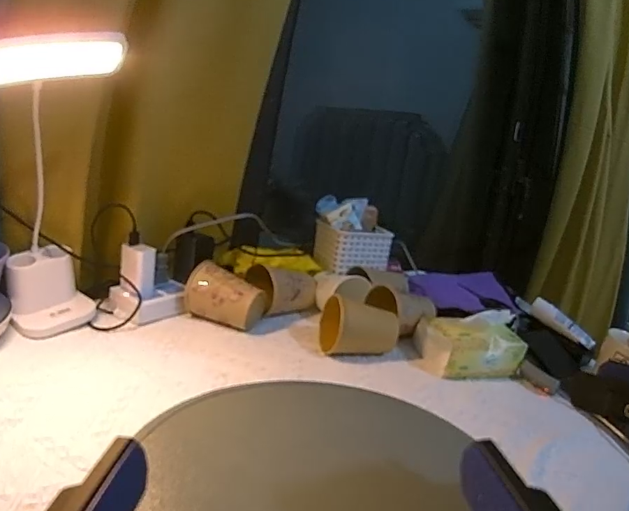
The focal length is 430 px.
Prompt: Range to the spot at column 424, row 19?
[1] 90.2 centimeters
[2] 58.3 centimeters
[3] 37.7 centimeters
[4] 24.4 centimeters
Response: 1

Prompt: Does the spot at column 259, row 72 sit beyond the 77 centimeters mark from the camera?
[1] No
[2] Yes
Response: 1

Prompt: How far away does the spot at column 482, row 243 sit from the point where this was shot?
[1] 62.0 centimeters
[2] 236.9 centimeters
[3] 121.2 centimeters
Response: 3

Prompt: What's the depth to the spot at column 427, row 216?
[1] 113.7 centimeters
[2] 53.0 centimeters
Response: 1

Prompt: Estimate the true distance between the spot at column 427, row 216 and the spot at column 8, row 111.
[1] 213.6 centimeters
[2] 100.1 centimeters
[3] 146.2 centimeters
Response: 2

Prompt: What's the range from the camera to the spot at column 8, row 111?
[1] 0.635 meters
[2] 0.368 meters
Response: 2

